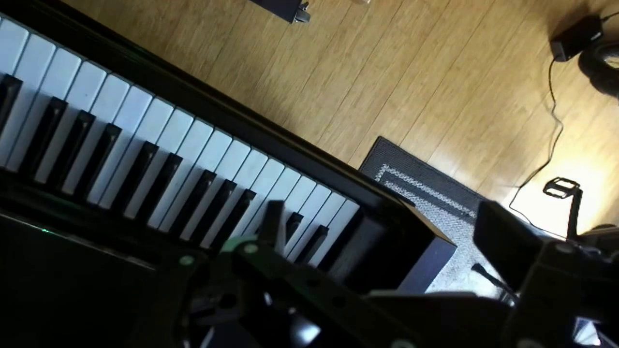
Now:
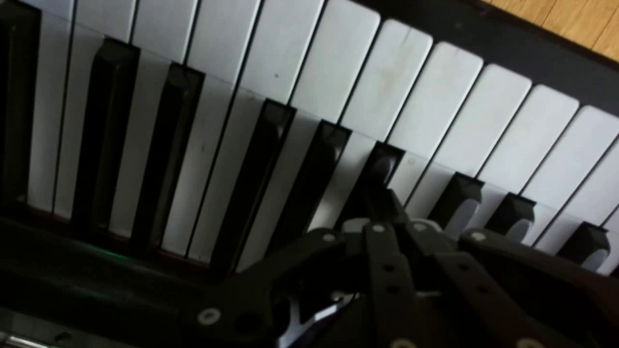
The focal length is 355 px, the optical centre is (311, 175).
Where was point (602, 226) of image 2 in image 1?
[327, 226]
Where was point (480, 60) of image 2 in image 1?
[283, 165]
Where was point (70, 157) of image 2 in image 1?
[115, 182]
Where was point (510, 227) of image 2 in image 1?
[292, 224]
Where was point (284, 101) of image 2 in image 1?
[212, 171]
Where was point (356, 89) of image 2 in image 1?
[240, 169]
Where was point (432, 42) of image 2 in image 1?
[268, 157]
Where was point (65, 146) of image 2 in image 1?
[114, 178]
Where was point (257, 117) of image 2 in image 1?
[200, 175]
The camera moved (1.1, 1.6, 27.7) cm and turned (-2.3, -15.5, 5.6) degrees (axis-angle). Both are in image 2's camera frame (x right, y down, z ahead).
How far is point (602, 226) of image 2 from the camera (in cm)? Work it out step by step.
Match in image 1: (327, 226)
Lens distortion: small
Corrected for the turn = (327, 226) rotated by (2.3, 15.5, -5.6) degrees = (431, 207)
Parallax in x = 431 - 602 = -171 px
Pixels from centre = 431 - 311 = 120 px
Depth = (focal length * move right - pixels from centre * move ahead) / parallax = (355 * 1.1 - 120 * 27.7) / (-171) = (390.5 - 3324) / (-171) = -2933.5 / (-171) = 17.2 cm
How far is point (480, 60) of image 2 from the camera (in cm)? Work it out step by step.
Match in image 1: (283, 165)
Lens distortion: small
Corrected for the turn = (283, 165) rotated by (2.3, 15.5, -5.6) degrees = (378, 148)
Parallax in x = 378 - 480 = -102 px
Pixels from centre = 378 - 311 = 67 px
Depth = (focal length * move right - pixels from centre * move ahead) / parallax = (355 * 1.1 - 67 * 27.7) / (-102) = (390.5 - 1855.9) / (-102) = -1465.4 / (-102) = 14.4 cm
